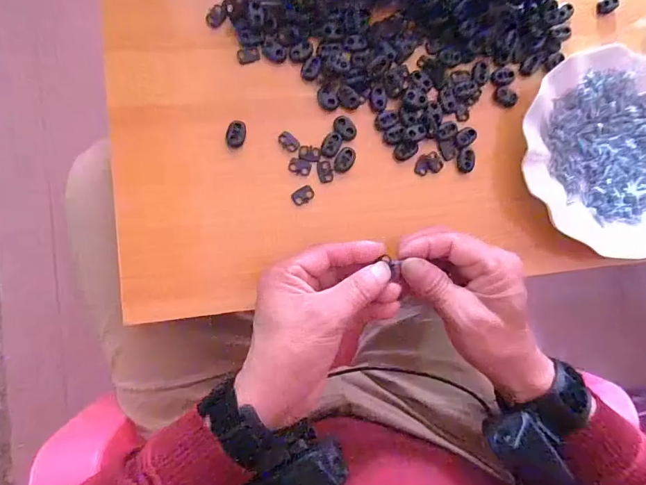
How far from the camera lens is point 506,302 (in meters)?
0.270

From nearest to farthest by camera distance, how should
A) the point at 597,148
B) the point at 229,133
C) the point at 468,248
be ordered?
the point at 468,248 → the point at 229,133 → the point at 597,148

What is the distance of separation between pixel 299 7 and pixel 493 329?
291mm

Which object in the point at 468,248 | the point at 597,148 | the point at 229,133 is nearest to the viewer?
the point at 468,248

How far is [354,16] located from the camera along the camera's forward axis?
33.8 centimetres

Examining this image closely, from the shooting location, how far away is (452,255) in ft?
0.942

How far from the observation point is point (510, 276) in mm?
272

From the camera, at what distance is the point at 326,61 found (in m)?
0.341

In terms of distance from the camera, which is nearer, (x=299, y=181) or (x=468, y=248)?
(x=468, y=248)

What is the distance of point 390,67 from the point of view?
0.351 metres

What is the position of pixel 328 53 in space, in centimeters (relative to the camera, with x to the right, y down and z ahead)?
(0.4, -15.9, 34.0)

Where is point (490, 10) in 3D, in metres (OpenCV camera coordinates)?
(0.144, -0.200, 0.347)

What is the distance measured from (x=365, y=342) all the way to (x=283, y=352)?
0.222m

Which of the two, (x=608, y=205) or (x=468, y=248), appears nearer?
(x=468, y=248)

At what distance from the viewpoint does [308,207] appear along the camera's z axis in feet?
1.101

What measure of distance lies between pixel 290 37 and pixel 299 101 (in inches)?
2.05

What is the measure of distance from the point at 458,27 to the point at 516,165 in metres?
0.130

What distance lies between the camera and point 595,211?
35.7 centimetres

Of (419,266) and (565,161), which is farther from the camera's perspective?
(565,161)

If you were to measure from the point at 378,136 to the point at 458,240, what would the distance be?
121 mm

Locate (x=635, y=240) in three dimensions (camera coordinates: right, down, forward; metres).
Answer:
(0.271, -0.002, 0.349)

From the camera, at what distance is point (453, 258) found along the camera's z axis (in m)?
0.287

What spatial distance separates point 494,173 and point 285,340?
0.231m
